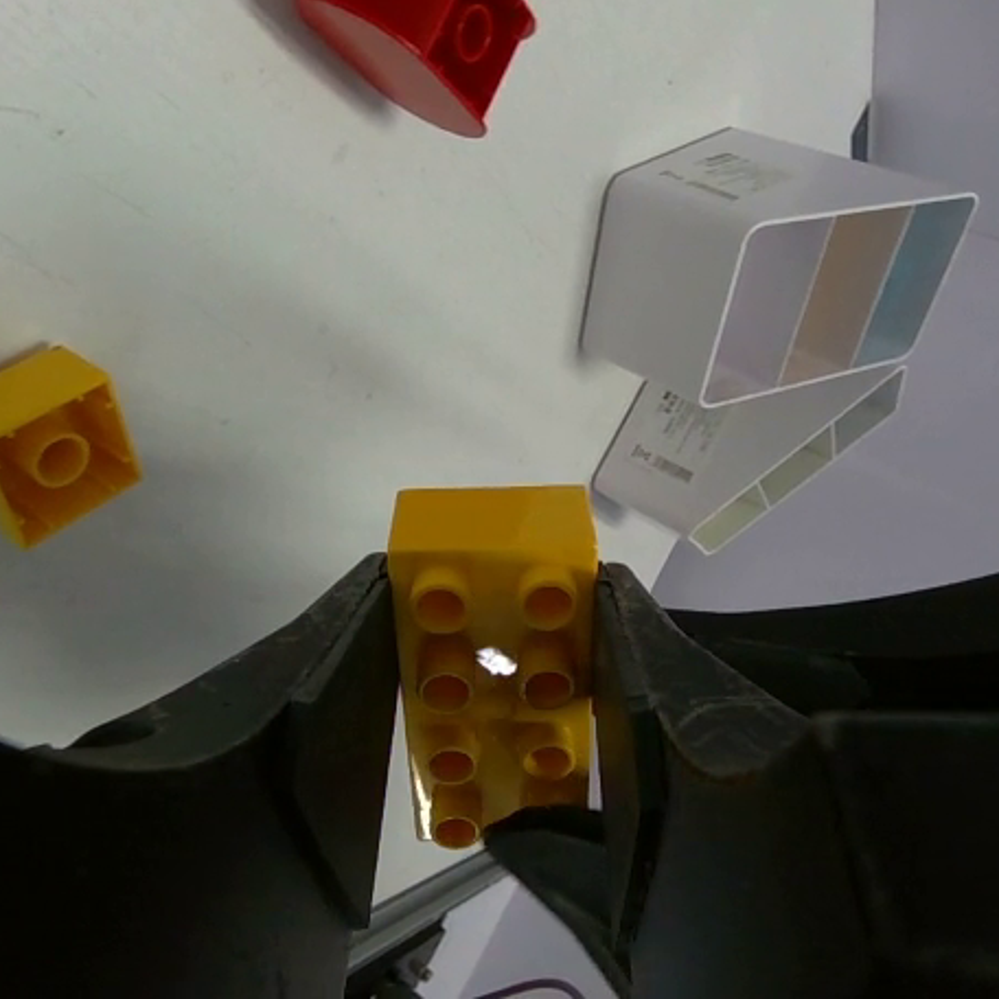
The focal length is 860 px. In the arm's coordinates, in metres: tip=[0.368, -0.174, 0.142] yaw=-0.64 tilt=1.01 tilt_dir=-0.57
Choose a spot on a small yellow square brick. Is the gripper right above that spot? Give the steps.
Small yellow square brick: pixel (38, 443)
Going straight down, the gripper lands at: (92, 362)
Error right in the picture ≈ -0.020 m
Error up in the picture ≈ -0.007 m
Picture right, in the arm's axes = (cos(yaw), sin(yaw)) = (cos(-0.64), sin(-0.64)) = (0.802, -0.597)
Picture up, in the arm's axes = (-sin(yaw), cos(yaw)) = (0.597, 0.802)
Move = error right × picture right + error up × picture up = -0.020 × (0.802, -0.597) + (-0.007) × (0.597, 0.802) = (-0.020, 0.006) m
Target = tip + move = (0.368, -0.174) + (-0.020, 0.006) = (0.348, -0.168) m
Length of the move = √((-0.020)² + 0.006²) = 0.021 m
Lined up (within 0.02 m)? 0.021 ≥ 0.02, so no
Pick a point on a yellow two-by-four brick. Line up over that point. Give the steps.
Yellow two-by-four brick: pixel (496, 653)
Going straight down, the gripper lands at: (92, 362)
Error right in the picture ≈ -0.014 m, after correcting for the viewing angle (in raw pixels, the point is right of the landing spot)
Error up in the picture ≈ 0.002 m
Picture right, in the arm's axes = (cos(yaw), sin(yaw)) = (cos(-0.64), sin(-0.64)) = (0.802, -0.597)
Picture up, in the arm's axes = (-sin(yaw), cos(yaw)) = (0.597, 0.802)
Move = error right × picture right + error up × picture up = -0.014 × (0.802, -0.597) + 0.002 × (0.597, 0.802) = (-0.010, 0.010) m
Target = tip + move = (0.368, -0.174) + (-0.010, 0.010) = (0.358, -0.164) m
Length of the move = √((-0.010)² + 0.010²) = 0.014 m
Lined up already (within 0.02 m)? 0.014 < 0.02, so yes
